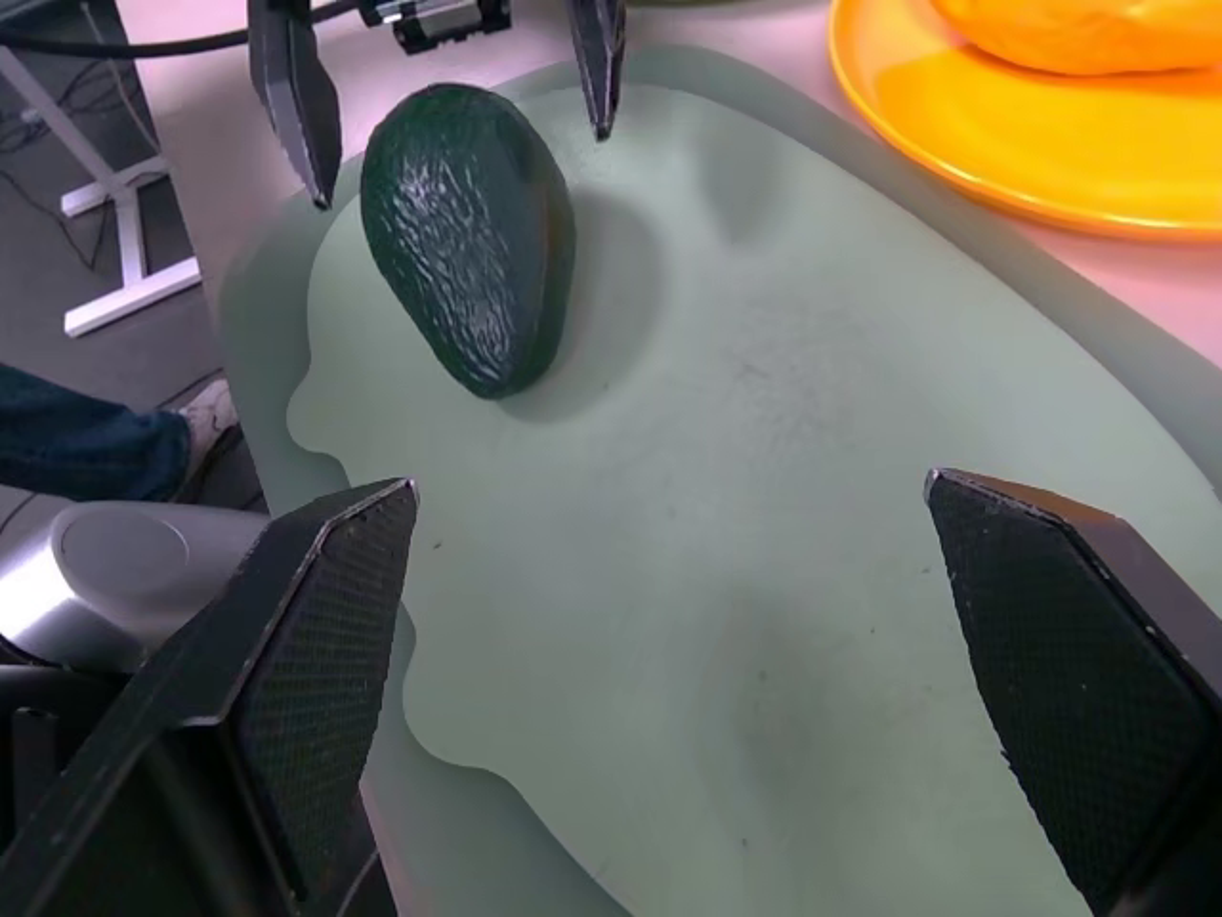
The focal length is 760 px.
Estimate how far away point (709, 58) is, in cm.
27.7
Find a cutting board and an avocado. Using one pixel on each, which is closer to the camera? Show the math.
Cutting board: at (676, 600), depth ~ 17.2 cm
Avocado: at (464, 191), depth ~ 19.4 cm
Depths: 17.2 < 19.4
Closer to the camera: cutting board
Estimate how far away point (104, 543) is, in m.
0.355
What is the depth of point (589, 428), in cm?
20.2
